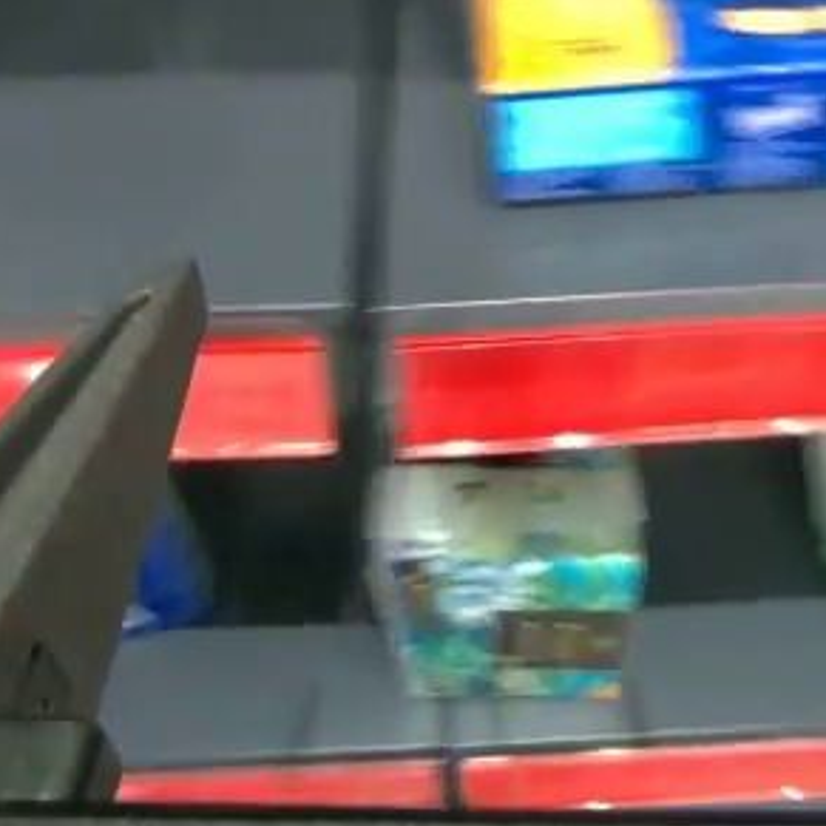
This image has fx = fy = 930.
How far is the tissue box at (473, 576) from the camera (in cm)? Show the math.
Actual size ≈ 14.1 cm
Edges: (373, 576), (642, 576)
Size in pixels = 642 − 373 = 269 px
Depth = focal length × actual size / size in pixels = 930 × 14.1 / 269 = 48.7 cm
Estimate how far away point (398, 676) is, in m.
0.64
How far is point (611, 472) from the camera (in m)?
0.50
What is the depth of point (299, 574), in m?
0.69
